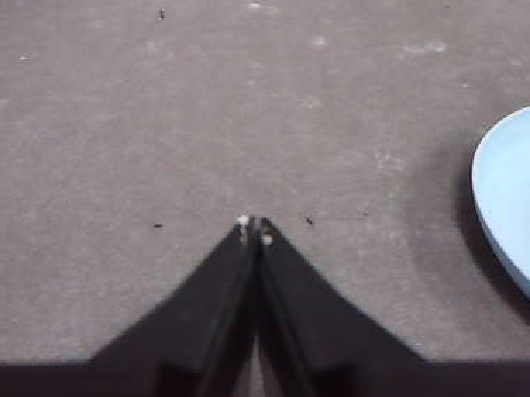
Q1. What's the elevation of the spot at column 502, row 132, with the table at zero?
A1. Approximately 0.021 metres.

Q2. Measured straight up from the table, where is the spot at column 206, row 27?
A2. Approximately 0.000 metres.

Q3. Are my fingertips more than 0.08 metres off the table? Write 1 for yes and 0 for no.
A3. 1.

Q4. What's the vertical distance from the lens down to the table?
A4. Approximately 0.214 metres.

